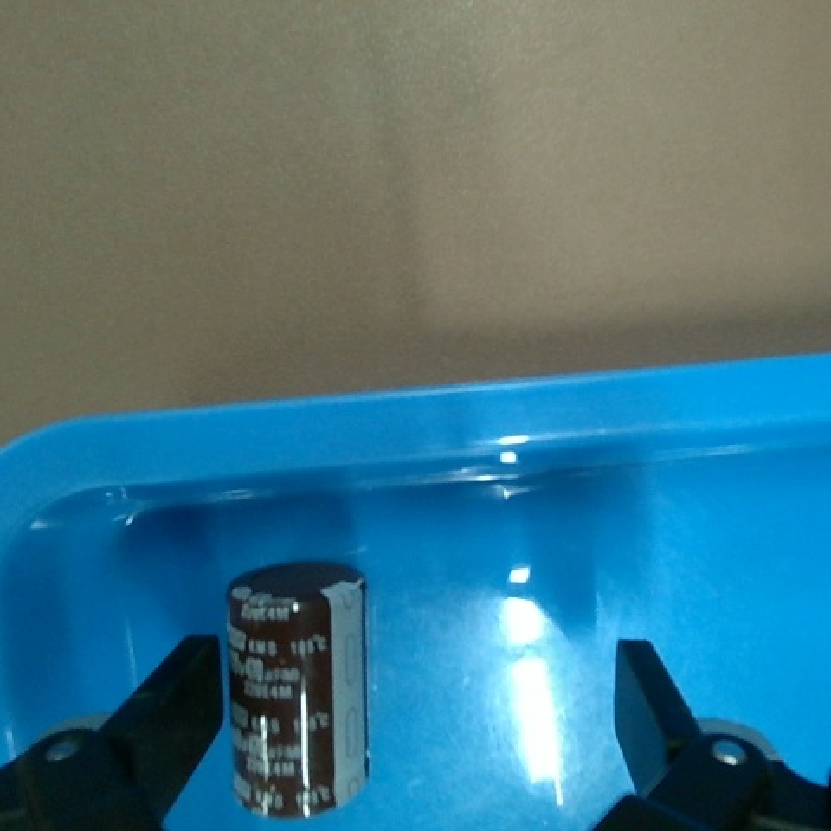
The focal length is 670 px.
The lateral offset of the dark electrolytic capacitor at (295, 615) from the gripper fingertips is 2.2 cm left.
